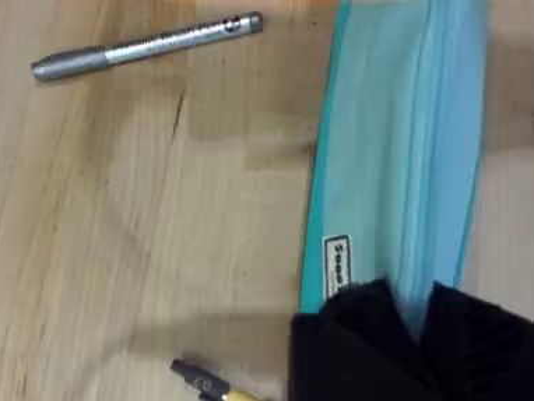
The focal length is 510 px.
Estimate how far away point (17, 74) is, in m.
0.317
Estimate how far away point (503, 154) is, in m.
0.295
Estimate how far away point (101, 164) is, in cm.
30.2
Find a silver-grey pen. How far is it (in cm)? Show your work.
Location: (94, 57)
Opposite edges: (32, 71), (262, 22)
Size in the image = √((262 - 32)² + (71 - 22)²) = 235 px
Physical size ≈ 14.2 cm
Distance from the camera = focal length × physical size / size in the image = 510 × 14.2 / 235 = 30.8 cm
